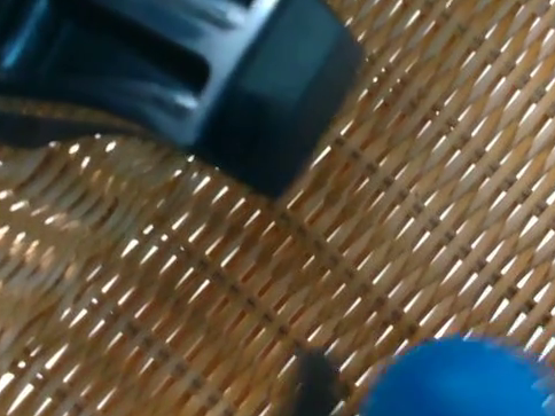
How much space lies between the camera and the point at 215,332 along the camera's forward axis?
19.8 centimetres

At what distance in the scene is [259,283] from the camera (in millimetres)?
201

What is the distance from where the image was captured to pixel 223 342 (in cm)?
19.7

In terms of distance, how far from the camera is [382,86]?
21.0 centimetres

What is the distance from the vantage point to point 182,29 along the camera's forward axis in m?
0.083

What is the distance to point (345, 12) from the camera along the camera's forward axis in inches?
8.23

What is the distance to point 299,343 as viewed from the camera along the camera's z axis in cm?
19.8
